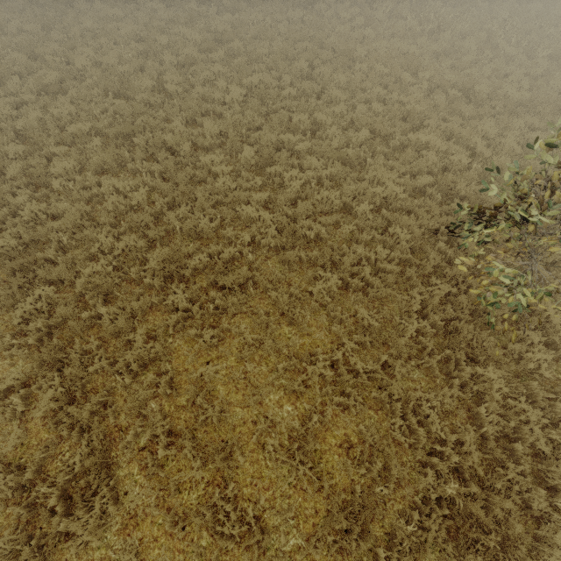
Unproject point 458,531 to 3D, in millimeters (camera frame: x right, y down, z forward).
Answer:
(2788, 3945, 4406)

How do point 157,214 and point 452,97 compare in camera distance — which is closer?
point 157,214

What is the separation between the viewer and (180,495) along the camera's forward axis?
450cm

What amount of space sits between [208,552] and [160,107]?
41.0 ft

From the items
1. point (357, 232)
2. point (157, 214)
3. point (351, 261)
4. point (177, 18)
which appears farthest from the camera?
point (177, 18)

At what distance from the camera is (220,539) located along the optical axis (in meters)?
4.06

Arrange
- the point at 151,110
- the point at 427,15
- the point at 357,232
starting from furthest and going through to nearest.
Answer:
the point at 427,15 > the point at 151,110 > the point at 357,232

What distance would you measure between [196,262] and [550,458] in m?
7.73

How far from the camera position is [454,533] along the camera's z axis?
4.37m

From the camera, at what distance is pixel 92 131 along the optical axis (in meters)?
8.80

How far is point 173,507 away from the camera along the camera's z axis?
4.43 m

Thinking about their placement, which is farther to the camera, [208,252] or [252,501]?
[208,252]

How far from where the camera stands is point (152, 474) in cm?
457

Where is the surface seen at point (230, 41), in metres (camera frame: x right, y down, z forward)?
(-2.32, -11.00, 12.91)

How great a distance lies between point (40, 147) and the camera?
8.41m

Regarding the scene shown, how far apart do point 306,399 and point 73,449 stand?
13.5ft

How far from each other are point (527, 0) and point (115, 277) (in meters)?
27.3

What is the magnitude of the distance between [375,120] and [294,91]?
3.09 metres

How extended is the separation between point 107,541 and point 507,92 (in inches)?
669

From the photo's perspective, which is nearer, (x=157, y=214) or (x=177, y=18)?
(x=157, y=214)

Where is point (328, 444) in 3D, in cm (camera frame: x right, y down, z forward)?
(84, 290, 495)

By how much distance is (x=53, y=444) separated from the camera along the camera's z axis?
15.6 ft

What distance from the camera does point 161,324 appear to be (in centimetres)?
595
